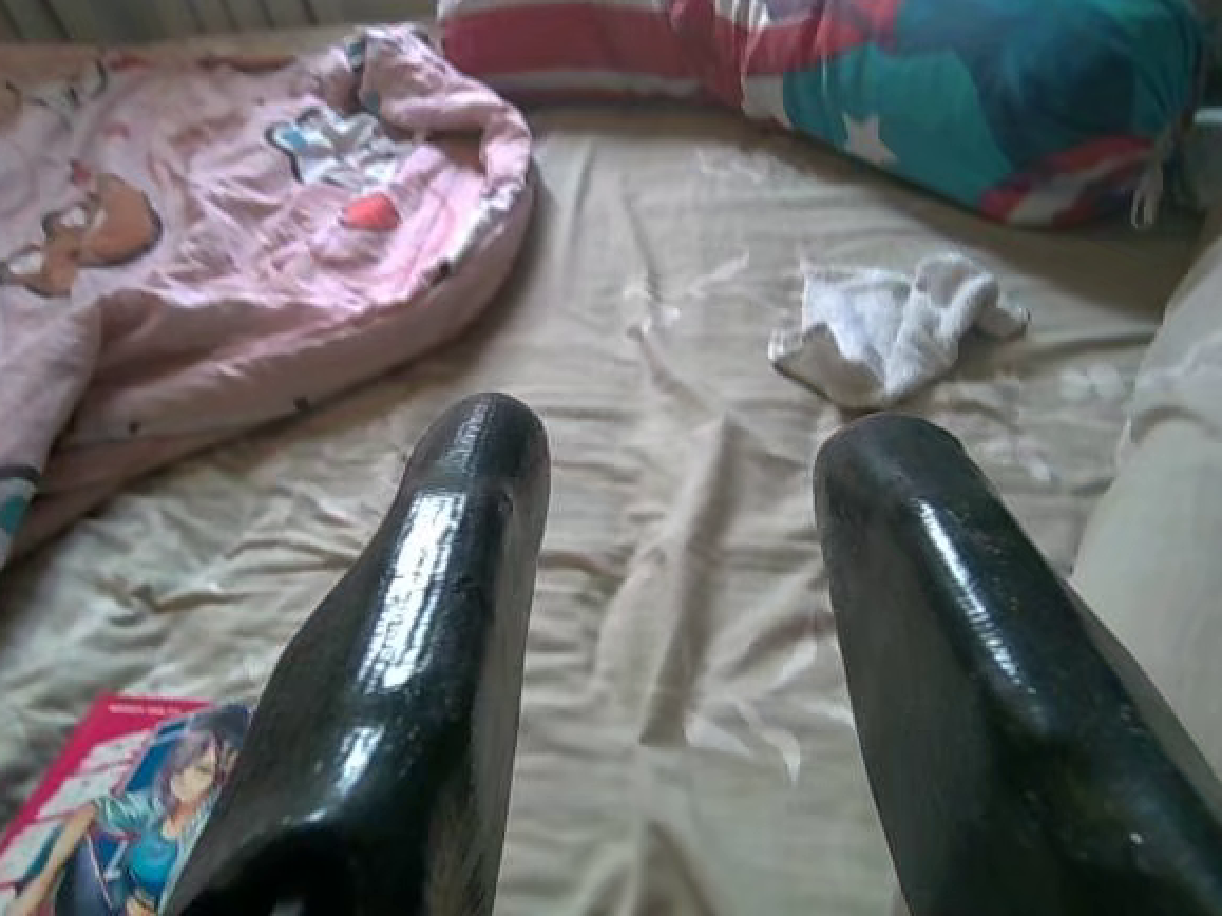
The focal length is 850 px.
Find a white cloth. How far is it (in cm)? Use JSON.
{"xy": [889, 326], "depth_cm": 66.5}
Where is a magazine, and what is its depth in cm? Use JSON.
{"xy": [108, 822], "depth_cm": 44.9}
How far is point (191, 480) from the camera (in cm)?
65.2
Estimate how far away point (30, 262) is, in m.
0.899
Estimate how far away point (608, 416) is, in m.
0.655
